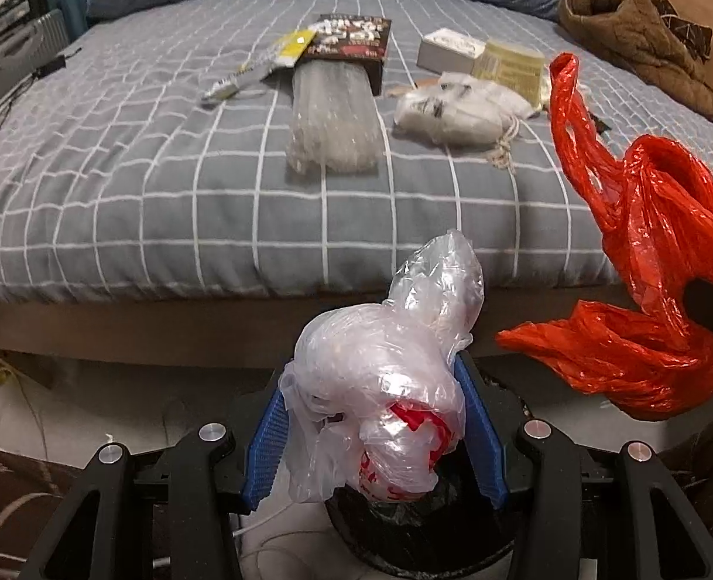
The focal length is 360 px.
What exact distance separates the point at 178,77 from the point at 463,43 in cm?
35.5

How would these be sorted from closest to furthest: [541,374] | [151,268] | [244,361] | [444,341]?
[444,341], [151,268], [244,361], [541,374]

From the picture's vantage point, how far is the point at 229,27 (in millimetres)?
485

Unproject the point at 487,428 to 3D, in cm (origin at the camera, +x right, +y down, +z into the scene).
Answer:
(3.0, 3.3, 7.6)

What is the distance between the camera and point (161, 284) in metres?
0.26

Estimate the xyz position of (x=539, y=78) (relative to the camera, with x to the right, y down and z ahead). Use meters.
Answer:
(0.186, -0.216, 0.288)

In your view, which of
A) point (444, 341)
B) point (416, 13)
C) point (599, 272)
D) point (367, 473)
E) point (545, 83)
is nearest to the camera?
point (367, 473)

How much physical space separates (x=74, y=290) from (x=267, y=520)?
515 mm

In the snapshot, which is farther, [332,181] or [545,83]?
[545,83]

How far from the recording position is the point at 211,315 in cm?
32.5

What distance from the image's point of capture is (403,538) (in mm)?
398

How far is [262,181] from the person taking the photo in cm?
24.5

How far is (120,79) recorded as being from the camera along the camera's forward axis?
14.31 inches

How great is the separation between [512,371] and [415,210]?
0.59 m

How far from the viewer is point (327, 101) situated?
0.25 m

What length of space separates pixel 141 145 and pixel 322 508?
61.5 centimetres

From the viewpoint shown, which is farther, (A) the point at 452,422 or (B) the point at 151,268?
(B) the point at 151,268

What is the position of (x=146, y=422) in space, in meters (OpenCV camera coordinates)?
(-0.440, 0.278, 0.623)

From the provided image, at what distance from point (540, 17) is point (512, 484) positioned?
121.9 cm

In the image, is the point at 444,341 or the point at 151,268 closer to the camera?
the point at 444,341

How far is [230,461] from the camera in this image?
70 millimetres

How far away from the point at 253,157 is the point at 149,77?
0.28 m

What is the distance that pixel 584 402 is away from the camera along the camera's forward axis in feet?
2.17
